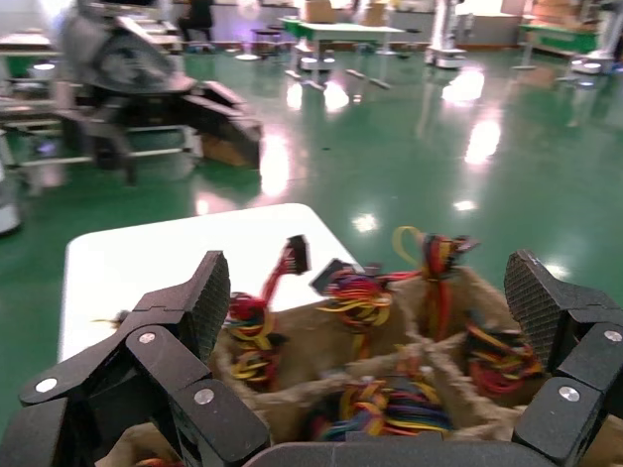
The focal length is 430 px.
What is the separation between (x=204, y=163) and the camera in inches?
106.84

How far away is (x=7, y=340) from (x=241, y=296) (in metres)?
1.362

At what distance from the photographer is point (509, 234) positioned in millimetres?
2048

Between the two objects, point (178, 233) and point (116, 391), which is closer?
point (116, 391)

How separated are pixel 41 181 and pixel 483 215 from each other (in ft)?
7.560

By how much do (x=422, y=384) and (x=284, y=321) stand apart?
0.142m

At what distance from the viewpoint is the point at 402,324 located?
1.510 ft

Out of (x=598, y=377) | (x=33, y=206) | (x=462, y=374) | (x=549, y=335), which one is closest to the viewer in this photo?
(x=598, y=377)

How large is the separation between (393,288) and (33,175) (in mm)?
2499

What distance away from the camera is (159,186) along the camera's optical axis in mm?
2382

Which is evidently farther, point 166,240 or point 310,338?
point 166,240

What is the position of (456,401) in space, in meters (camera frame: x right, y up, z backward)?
(0.131, -0.151, -0.379)

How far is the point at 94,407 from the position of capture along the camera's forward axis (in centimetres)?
9.2

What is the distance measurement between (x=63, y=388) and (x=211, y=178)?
2.488 metres

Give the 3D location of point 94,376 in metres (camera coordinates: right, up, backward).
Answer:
(-0.046, -0.030, -0.093)

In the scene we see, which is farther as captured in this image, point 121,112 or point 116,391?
point 121,112

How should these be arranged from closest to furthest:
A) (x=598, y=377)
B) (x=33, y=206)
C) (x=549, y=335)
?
1. (x=598, y=377)
2. (x=549, y=335)
3. (x=33, y=206)

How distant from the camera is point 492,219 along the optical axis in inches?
85.44

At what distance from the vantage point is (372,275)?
42.4 cm

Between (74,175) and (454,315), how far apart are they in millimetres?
2439

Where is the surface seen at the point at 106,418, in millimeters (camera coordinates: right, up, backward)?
(-44, -40, -95)

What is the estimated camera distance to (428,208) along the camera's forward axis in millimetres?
2269

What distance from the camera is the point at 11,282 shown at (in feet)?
5.288
